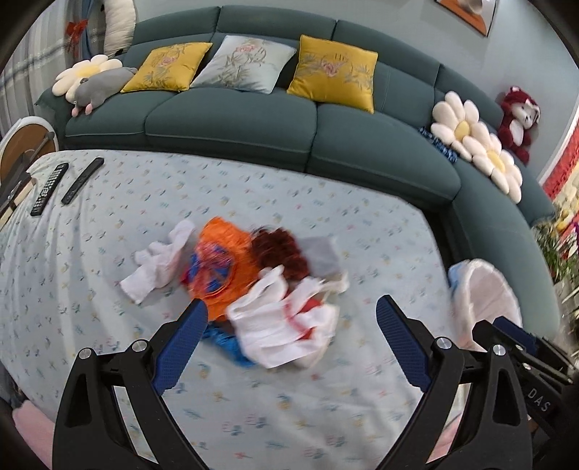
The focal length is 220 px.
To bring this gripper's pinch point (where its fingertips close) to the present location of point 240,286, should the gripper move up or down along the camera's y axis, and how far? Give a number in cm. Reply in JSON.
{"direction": "down", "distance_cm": 2.8}

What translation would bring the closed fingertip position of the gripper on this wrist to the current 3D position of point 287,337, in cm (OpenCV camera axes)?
(-0.2, 6.7, 7.4)

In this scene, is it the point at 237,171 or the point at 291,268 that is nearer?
the point at 291,268

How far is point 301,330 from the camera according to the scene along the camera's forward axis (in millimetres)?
215

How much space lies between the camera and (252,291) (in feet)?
0.679

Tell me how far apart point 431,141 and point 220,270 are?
1.137 metres

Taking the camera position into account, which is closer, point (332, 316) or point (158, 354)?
point (158, 354)

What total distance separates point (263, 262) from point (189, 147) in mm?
720

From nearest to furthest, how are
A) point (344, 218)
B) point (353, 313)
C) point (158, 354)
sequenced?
point (158, 354), point (353, 313), point (344, 218)

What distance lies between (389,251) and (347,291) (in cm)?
12.0

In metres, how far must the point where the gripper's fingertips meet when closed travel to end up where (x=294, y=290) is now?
0.099

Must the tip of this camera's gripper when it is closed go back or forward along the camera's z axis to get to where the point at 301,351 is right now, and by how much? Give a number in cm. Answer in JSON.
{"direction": "forward", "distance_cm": 7.4}

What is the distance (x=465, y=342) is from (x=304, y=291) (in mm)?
307

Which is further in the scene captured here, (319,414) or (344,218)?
(344,218)

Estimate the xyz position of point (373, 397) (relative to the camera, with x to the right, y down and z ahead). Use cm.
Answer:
(10.4, 20.4, 20.9)

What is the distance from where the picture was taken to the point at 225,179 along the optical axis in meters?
0.405

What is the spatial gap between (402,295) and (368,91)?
3.302 feet

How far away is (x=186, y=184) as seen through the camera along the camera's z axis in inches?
14.87

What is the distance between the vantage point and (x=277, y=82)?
0.954 meters

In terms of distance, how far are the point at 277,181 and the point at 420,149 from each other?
29.57 inches

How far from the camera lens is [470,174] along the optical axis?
0.809 m

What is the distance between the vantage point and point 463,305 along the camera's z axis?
284 millimetres

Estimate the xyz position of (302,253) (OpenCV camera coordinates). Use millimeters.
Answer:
(16, 24, 295)

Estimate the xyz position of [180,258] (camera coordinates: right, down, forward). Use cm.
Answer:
(-15.5, 3.3, 28.6)

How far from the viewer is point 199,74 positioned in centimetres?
83.2

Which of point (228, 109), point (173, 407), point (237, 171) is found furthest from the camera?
point (228, 109)

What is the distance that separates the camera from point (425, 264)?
36.0 centimetres
